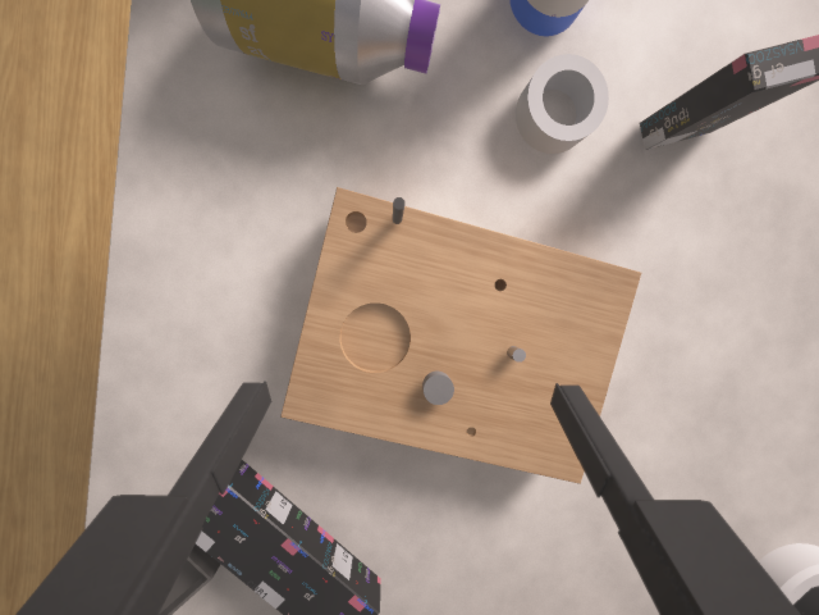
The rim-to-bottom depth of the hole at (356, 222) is 5 millimetres.
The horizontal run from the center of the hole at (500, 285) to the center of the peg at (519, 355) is 39 millimetres.
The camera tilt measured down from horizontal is 85 deg.
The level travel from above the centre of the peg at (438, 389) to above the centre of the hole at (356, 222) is 101 millimetres.
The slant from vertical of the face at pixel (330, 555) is 0 deg.
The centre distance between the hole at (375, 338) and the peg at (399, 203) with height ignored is 66 millimetres.
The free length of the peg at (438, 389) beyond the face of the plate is 8 millimetres.
